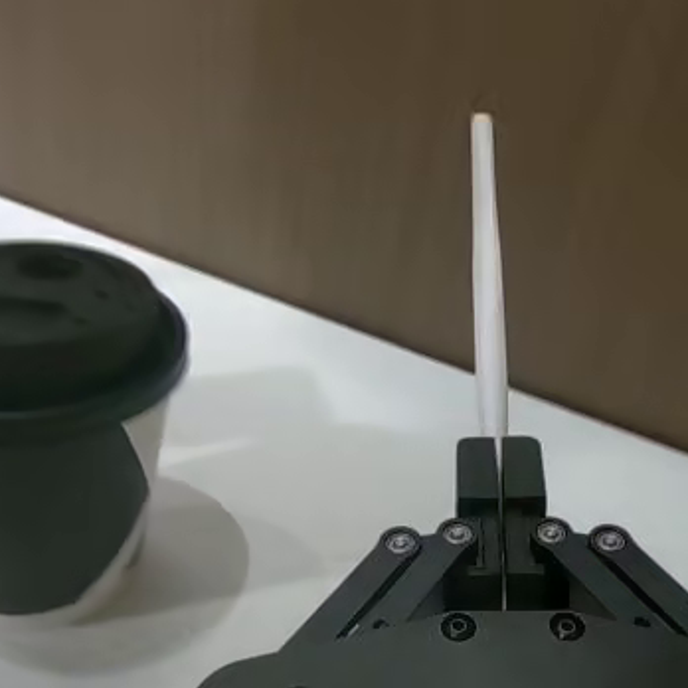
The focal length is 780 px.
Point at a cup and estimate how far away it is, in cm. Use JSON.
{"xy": [14, 368], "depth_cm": 20.2}
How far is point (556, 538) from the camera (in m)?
0.15
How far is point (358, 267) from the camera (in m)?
0.44
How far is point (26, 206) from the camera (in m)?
0.52
